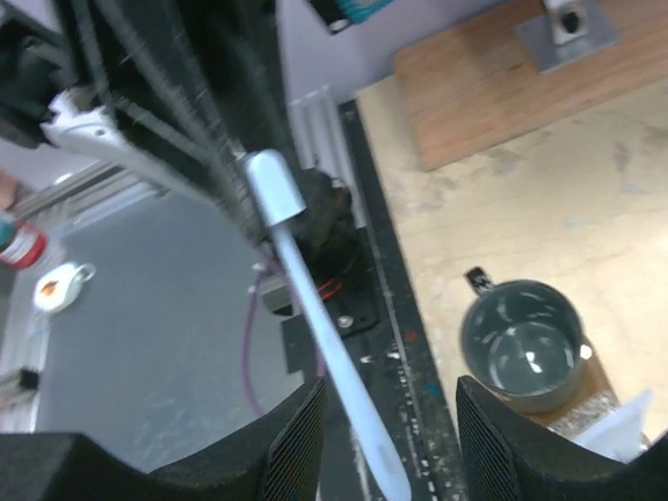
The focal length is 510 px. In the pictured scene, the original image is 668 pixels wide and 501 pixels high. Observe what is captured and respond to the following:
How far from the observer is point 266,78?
0.190 meters

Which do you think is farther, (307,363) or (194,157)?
(307,363)

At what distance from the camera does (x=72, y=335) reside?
2.488ft

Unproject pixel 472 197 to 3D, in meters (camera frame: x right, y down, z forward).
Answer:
(0.160, -0.061, 0.566)

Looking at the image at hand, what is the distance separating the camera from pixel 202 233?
2.409 ft

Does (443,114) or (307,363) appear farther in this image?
(443,114)

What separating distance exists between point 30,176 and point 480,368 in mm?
997

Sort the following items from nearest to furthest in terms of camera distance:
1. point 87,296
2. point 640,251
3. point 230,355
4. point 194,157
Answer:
point 194,157
point 640,251
point 230,355
point 87,296

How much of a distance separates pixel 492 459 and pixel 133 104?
182 millimetres

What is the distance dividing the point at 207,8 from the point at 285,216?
0.082m

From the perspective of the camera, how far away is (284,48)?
70.9 cm

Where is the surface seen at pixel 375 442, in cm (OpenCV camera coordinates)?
(1.9, 8.9, 23.2)

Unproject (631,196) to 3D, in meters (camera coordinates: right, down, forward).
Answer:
(0.303, -0.055, 0.477)

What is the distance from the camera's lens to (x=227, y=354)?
0.615 meters

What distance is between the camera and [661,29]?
53.5 cm

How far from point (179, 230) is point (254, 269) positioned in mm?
170

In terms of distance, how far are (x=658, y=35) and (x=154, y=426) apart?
74.0cm

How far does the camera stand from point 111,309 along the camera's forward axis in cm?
74.7

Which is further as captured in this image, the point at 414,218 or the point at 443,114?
the point at 443,114

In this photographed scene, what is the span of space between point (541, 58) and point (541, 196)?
0.633ft

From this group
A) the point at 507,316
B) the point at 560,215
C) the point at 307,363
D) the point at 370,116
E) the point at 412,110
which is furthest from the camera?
the point at 370,116

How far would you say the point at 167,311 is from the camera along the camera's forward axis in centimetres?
69.5

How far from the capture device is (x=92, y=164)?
0.969 m
